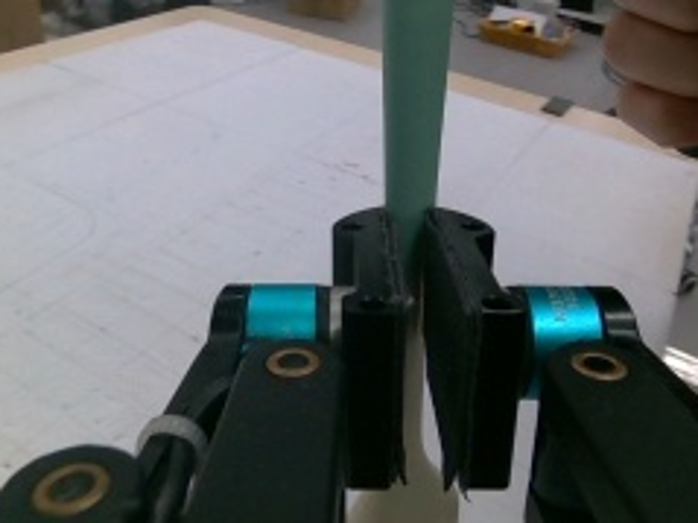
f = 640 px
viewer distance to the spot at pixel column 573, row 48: 2885 millimeters.
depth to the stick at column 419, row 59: 86 millimeters.
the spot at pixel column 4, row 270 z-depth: 304 millimeters.
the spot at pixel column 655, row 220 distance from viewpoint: 406 millimeters.
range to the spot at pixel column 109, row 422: 240 millimeters.
